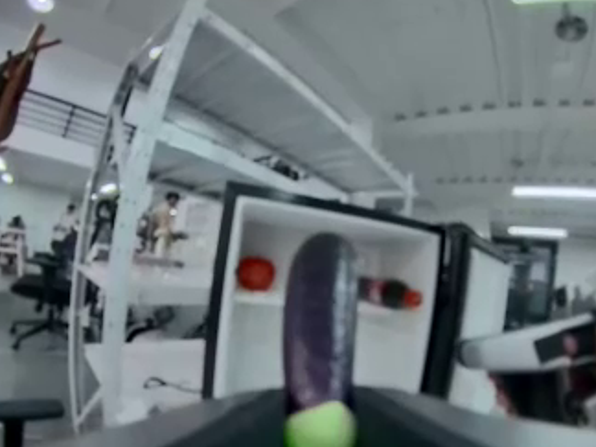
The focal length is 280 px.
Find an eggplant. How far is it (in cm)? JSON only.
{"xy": [322, 424], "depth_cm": 9.4}
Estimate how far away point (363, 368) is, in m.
0.682
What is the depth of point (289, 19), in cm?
159.8
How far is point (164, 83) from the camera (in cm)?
61.1
